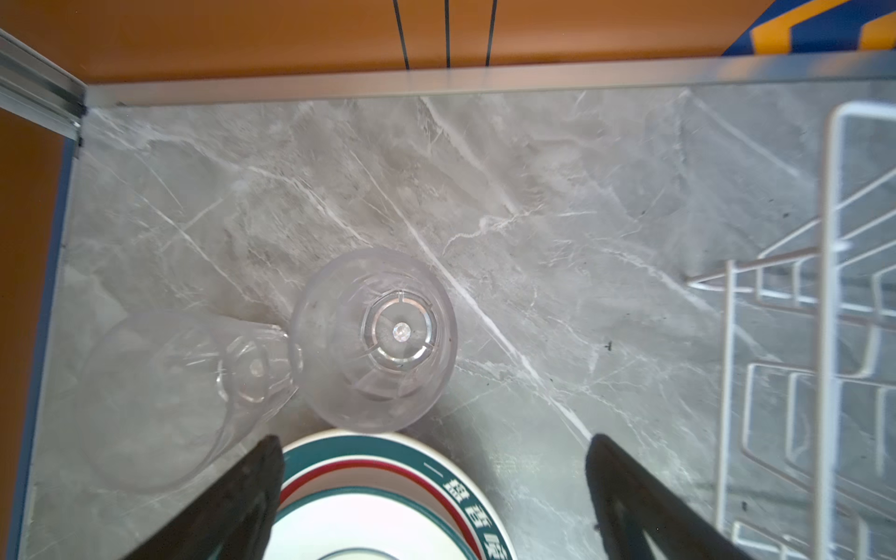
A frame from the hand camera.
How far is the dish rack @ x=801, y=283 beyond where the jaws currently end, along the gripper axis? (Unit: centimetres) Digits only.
13.6
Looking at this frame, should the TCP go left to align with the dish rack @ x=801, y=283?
No.
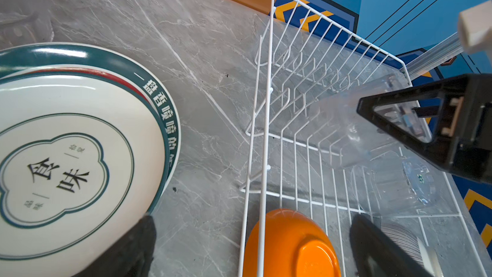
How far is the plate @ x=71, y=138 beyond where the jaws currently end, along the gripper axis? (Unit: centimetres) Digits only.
10.6
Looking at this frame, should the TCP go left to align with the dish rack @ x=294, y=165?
No.
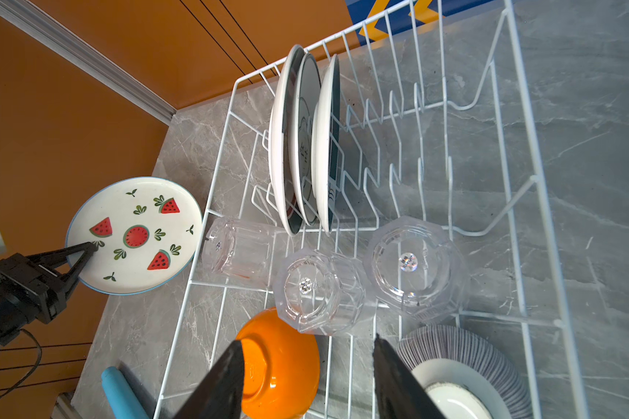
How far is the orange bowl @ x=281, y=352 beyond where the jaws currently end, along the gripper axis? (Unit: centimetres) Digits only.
10.2
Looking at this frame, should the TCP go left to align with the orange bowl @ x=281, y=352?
Yes.
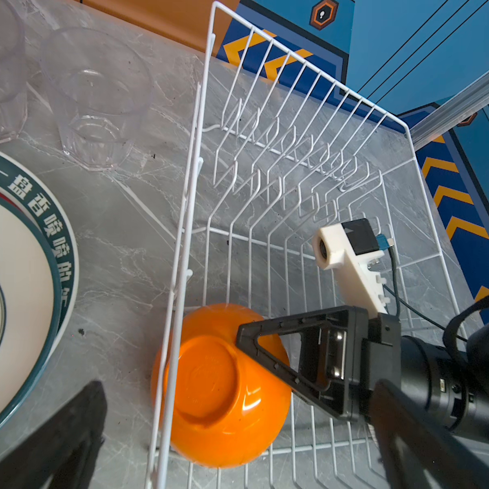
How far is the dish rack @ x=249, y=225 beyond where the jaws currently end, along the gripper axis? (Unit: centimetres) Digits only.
26.7
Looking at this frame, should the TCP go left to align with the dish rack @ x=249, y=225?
No.
